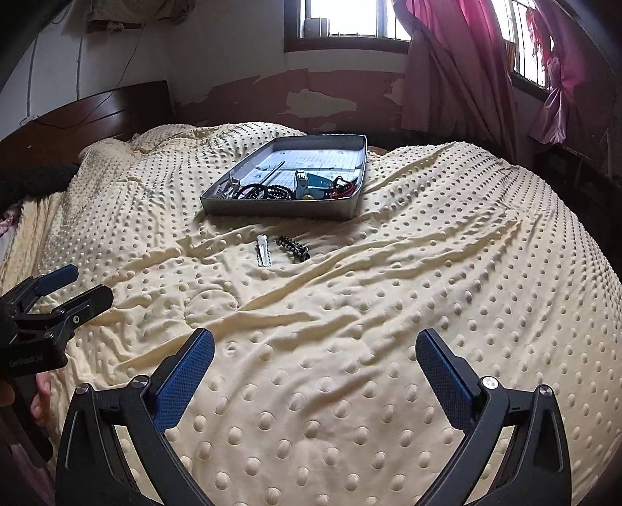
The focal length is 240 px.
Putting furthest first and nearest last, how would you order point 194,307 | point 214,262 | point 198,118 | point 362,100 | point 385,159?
1. point 198,118
2. point 362,100
3. point 385,159
4. point 214,262
5. point 194,307

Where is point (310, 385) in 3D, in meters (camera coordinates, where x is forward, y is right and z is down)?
(0.141, -0.001, 0.079)

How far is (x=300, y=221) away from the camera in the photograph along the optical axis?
0.319 meters

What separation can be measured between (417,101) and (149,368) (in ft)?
4.124

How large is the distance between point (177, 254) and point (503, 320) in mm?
374

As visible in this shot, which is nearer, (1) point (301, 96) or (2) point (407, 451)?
(2) point (407, 451)

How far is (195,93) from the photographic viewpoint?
1.141m

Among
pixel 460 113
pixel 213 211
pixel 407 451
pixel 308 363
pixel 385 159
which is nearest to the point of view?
pixel 407 451

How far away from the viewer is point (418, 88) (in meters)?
0.813

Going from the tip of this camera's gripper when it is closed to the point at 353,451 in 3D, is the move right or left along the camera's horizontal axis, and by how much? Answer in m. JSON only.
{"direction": "right", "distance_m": 0.023}

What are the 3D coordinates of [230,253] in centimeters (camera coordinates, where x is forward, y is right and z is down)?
(27.3, -9.7, -1.1)

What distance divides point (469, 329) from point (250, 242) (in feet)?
0.865

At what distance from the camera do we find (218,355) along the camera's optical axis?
16.1 cm

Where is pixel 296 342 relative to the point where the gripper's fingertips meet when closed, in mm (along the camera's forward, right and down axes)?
(42, -13, 23)

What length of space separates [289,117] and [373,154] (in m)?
0.832

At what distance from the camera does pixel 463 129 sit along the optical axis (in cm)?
85.1

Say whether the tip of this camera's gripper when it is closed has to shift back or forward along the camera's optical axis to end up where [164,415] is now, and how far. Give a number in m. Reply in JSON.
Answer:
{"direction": "back", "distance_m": 0.070}

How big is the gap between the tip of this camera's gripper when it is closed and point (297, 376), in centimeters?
4.5

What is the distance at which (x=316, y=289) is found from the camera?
221 millimetres

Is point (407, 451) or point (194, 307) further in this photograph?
point (194, 307)

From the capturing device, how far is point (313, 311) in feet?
0.641

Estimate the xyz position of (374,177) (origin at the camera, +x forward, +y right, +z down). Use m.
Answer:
(0.415, 0.115, -0.158)

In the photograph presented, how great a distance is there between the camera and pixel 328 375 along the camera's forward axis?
14.7 cm

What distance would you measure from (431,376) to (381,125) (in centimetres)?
124.0

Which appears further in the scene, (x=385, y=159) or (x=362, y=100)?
(x=362, y=100)

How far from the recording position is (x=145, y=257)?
243 millimetres

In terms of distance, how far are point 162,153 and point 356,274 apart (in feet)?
2.170
